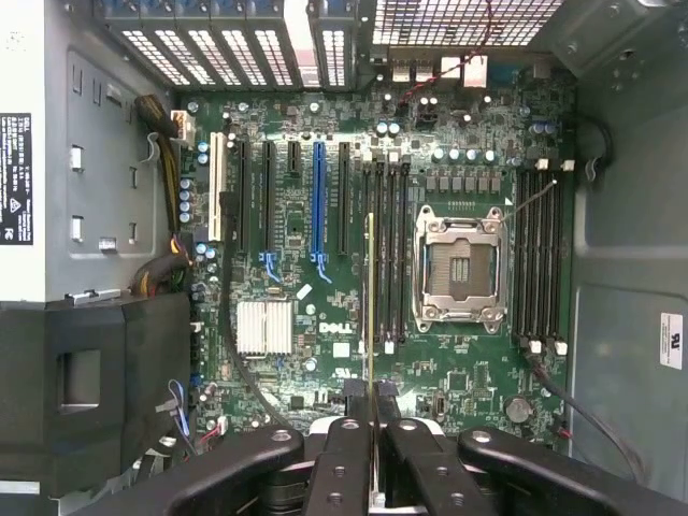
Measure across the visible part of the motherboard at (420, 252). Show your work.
Physical span: about 30.4 cm
Edge pixels: (195, 245), (568, 257)
Apparent span = sqrt((568 - 195)^2 + (257 - 245)^2) = 373 px
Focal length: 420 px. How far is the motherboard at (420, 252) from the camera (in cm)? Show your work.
Depth = focal length * physical span / apparent span = 420 * 30.4 / 373 = 34.2 cm
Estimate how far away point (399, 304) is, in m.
0.345
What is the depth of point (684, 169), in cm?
23.0
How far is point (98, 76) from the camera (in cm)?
24.8
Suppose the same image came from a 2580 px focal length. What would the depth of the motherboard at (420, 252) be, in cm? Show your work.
Depth = focal length * physical span / apparent span = 2580 * 30.4 / 373 = 210.3 cm
